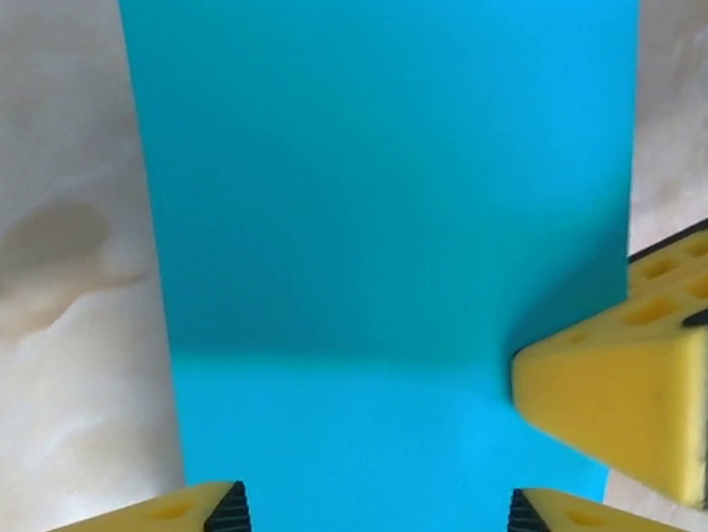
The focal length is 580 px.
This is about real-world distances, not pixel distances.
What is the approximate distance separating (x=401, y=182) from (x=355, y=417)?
0.159 ft

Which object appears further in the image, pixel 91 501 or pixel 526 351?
pixel 91 501

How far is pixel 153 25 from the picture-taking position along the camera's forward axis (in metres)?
0.102

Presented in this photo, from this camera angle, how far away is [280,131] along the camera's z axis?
0.107 metres

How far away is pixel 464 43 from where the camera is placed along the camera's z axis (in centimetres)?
10.7

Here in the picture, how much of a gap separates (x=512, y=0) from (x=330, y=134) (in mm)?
41

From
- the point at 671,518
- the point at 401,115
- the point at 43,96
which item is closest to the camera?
the point at 401,115

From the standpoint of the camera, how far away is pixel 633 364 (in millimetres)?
102

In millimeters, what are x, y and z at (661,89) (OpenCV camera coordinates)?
(137, -79, 256)

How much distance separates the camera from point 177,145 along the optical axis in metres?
0.107

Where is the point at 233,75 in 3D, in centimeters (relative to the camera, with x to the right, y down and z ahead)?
(-2.1, -3.3, 10.4)

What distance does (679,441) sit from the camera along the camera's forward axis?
0.325 feet

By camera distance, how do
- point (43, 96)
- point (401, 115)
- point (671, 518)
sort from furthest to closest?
point (671, 518), point (43, 96), point (401, 115)

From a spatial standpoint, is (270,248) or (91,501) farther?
(91,501)

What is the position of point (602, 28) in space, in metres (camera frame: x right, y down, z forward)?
(0.047, -0.045, 0.109)

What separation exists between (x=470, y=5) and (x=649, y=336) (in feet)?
0.222

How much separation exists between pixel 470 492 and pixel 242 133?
87 millimetres

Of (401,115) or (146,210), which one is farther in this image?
(146,210)

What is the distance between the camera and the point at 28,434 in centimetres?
14.8

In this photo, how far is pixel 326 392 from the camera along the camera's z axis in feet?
0.387

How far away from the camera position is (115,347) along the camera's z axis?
15.7 centimetres

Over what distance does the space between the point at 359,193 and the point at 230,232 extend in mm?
26

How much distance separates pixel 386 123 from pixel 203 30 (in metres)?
0.035
